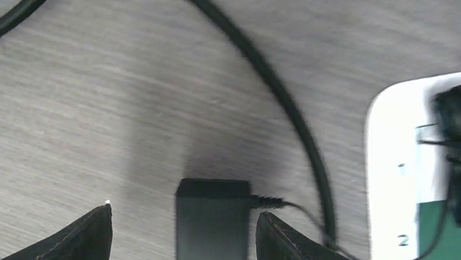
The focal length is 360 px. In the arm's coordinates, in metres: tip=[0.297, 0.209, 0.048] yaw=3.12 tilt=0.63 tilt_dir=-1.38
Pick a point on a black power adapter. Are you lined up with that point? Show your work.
Black power adapter: pixel (214, 202)
Where the gripper would land if lowered straight down: (184, 209)
Offset right in the picture ≈ 0.014 m
Offset up in the picture ≈ 0.004 m
Picture right, in the arm's axes = (cos(yaw), sin(yaw)) = (cos(3.12), sin(3.12)) = (-1.000, 0.022)
Picture up, in the arm's axes = (-sin(yaw), cos(yaw)) = (-0.022, -1.000)
Move = offset right × picture right + offset up × picture up = 0.014 × (-1.000, 0.022) + 0.004 × (-0.022, -1.000) = (-0.014, -0.004) m
Target = tip + move = (0.297, 0.209) + (-0.014, -0.004) = (0.283, 0.205) m
Distance to move = √((-0.014)² + (-0.004)²) = 0.015 m
Lined up (within 0.02 m)? 0.015 < 0.02, so yes
